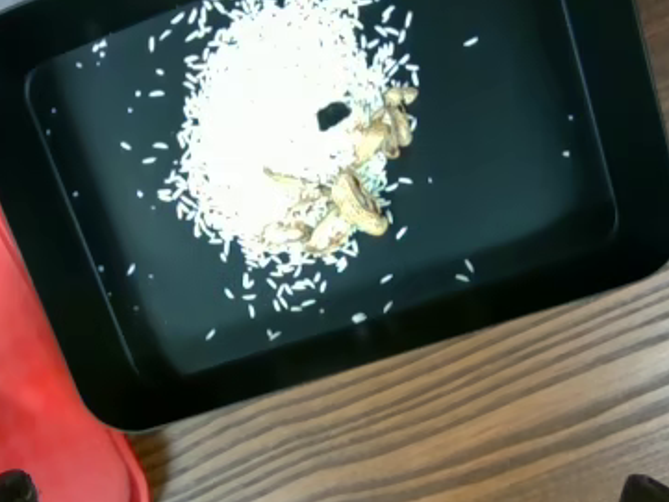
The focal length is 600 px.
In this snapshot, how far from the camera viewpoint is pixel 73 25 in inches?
10.45

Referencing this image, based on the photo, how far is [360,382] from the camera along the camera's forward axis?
0.981 feet

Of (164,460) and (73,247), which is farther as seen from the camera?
(164,460)

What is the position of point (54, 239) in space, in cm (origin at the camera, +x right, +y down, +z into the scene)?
(-13.1, -0.5, 27.8)

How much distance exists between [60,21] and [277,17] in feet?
0.31

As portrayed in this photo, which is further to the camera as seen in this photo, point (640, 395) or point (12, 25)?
point (640, 395)

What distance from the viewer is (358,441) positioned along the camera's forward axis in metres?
0.30

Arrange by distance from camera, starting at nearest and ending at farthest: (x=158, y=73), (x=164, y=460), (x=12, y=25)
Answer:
(x=12, y=25) → (x=158, y=73) → (x=164, y=460)

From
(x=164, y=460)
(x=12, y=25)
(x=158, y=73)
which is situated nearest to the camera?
(x=12, y=25)

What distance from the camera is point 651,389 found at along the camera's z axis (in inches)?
11.52

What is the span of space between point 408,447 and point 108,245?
7.12 inches

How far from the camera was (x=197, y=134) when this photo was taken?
28.3 centimetres

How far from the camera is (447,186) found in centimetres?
28.1

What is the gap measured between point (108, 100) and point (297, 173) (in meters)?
0.10

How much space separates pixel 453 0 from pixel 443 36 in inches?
0.60

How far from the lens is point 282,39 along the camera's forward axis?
0.902 feet

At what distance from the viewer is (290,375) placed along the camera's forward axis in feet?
0.92

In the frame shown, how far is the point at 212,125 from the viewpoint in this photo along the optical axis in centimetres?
28.2

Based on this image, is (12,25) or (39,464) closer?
(12,25)

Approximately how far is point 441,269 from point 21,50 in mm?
215

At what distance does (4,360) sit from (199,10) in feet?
0.66

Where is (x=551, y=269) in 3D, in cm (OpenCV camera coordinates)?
(10.2, 0.9, 28.4)

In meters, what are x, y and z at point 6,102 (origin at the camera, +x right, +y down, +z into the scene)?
(-0.149, -0.067, 0.272)
